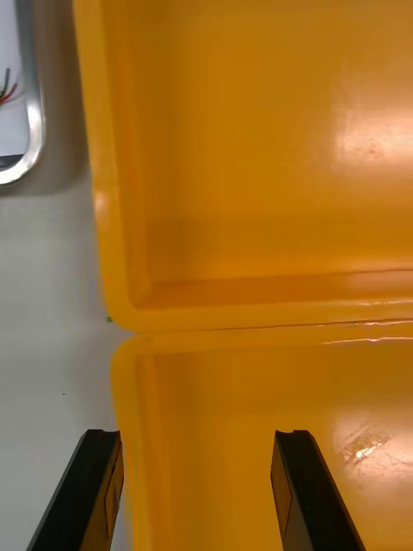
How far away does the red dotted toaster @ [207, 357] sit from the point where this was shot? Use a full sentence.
I can't see the red dotted toaster here.

how far away is the point at [286, 325] from the camera in this shot
Use a full sentence.
The image puts the point at [286, 325] at a depth of 0.213 m.

Give a pixel on the table, and its distance along the optical axis in m.
[51, 301], 0.278 m

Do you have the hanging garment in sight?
No

